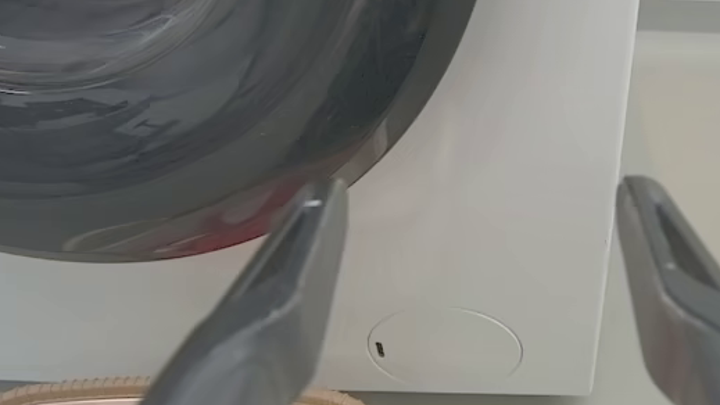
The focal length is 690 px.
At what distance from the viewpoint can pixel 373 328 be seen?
49.7cm

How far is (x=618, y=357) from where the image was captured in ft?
1.878

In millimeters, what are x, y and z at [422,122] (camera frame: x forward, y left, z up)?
(367, -34, 43)

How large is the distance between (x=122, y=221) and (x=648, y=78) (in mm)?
714

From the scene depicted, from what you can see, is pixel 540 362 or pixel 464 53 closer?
pixel 464 53

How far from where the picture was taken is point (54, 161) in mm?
410

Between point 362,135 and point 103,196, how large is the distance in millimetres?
157

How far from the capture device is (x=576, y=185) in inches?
14.95

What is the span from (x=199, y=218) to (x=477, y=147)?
6.25 inches

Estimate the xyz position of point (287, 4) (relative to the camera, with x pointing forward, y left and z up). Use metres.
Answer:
(0.322, 0.032, 0.091)

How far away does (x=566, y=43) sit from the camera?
32.1cm

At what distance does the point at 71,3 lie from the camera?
39.5cm

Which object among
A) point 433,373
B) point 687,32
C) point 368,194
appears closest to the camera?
point 368,194

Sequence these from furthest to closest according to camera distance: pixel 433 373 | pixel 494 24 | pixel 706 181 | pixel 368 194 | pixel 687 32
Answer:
pixel 687 32 → pixel 706 181 → pixel 433 373 → pixel 368 194 → pixel 494 24

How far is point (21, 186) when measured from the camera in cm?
42.1

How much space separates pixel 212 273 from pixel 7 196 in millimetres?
124

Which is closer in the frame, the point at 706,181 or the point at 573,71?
the point at 573,71

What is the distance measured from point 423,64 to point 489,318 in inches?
8.86

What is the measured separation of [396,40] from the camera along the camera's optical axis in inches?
12.13

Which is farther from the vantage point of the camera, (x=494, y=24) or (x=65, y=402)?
(x=65, y=402)

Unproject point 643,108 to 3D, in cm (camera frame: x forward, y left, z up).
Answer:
(82.7, -36.1, 12.2)

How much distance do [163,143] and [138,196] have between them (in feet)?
0.125

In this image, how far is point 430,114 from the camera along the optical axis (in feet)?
1.188
